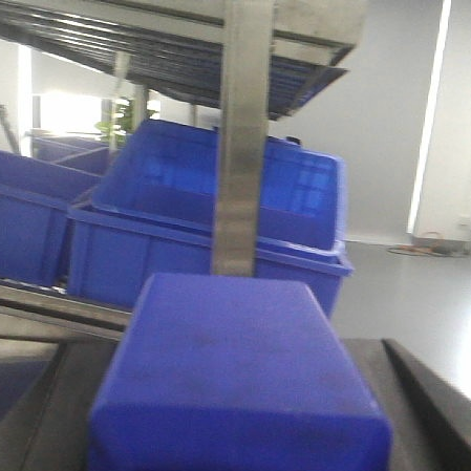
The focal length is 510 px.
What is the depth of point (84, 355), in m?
0.100
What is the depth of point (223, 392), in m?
0.073
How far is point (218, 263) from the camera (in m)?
0.738
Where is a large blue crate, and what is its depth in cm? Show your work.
Pixel: (234, 401)
Endpoints: (100, 389), (367, 389)
Apparent size = 367 - 100 = 267 px
True size ≈ 3.8 cm
Distance = focal length * true size / apparent size = 510 * 3.8 / 267 = 7.3 cm
